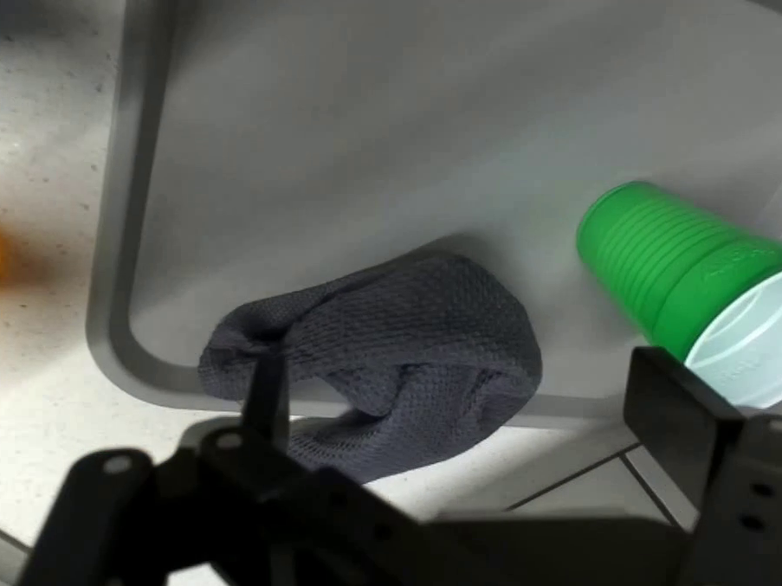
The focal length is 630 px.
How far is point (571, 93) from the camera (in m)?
0.326
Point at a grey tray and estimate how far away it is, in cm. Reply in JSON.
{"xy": [346, 132], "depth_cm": 30.9}
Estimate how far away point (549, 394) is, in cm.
46.3
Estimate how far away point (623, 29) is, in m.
0.313
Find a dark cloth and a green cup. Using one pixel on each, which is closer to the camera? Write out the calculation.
Dark cloth: at (408, 331), depth ≈ 31.3 cm
Green cup: at (754, 280), depth ≈ 26.8 cm
Comparison: 26.8 < 31.3
Closer: green cup
